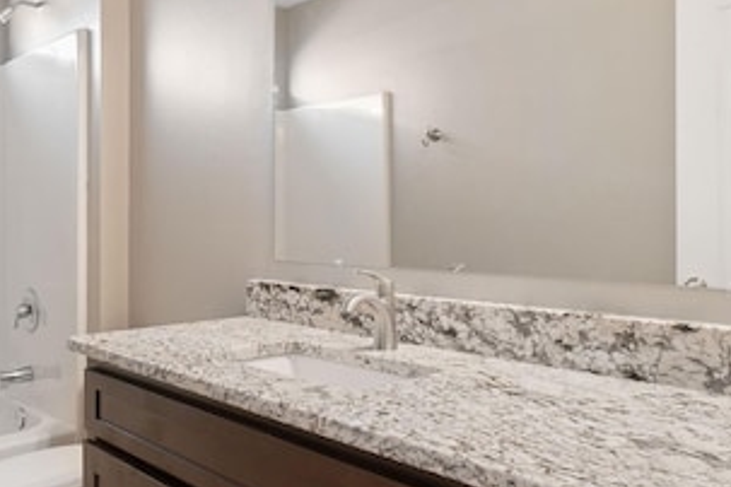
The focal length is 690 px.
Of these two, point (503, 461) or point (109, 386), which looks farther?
point (109, 386)

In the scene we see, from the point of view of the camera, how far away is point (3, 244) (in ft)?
9.32

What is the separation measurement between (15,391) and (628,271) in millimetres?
2364

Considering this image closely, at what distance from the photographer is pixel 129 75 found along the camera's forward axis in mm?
2372

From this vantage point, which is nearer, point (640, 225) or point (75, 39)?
point (640, 225)

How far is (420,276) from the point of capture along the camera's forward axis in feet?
5.52

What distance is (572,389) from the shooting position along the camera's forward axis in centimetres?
126

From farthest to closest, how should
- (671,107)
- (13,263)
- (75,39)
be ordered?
(13,263)
(75,39)
(671,107)

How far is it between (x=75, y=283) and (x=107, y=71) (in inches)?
30.6

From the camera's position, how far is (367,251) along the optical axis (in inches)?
69.4

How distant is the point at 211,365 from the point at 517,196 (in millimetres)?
714

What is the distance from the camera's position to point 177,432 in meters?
1.30

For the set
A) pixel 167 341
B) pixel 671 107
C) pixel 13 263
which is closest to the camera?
pixel 671 107

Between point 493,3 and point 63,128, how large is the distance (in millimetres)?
1652

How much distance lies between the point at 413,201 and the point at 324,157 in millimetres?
285

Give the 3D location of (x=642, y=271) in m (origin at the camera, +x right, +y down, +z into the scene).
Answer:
(0.47, 0.05, 1.37)

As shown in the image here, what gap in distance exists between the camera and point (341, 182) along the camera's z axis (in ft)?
5.89

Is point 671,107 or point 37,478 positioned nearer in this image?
point 671,107

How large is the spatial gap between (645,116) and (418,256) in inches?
21.6

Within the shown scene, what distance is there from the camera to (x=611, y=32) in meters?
1.39

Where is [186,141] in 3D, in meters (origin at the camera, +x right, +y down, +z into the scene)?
(-0.58, -0.34, 2.17)

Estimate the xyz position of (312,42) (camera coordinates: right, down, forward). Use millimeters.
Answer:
(-149, -536, 1824)

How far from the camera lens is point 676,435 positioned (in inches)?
40.1
